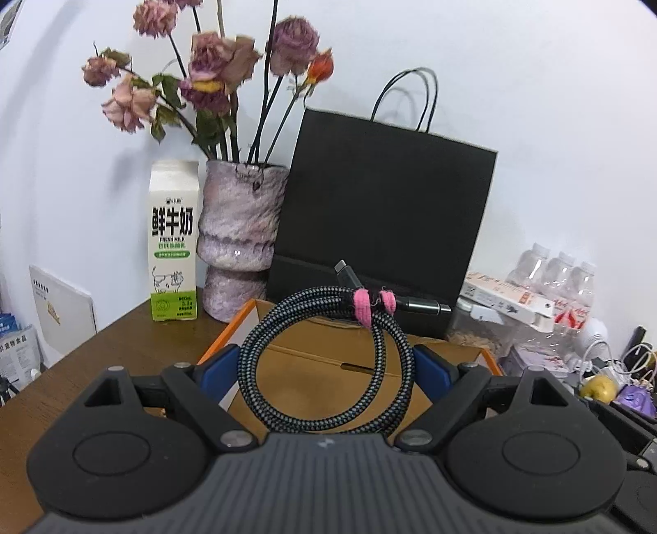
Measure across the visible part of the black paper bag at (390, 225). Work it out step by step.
True size ≈ 25.0 cm
Endpoints: (284, 202), (475, 244)
Size in pixels = √((475 - 284)² + (244 - 202)²) = 196 px
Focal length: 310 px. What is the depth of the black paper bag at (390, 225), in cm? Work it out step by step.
Depth = focal length × true size / size in pixels = 310 × 25.0 / 196 = 39.5 cm
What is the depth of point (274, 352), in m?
0.41
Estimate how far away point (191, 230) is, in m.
0.40
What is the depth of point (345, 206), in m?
0.38
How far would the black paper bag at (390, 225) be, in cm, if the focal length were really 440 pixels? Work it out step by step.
Depth = focal length × true size / size in pixels = 440 × 25.0 / 196 = 56.1 cm
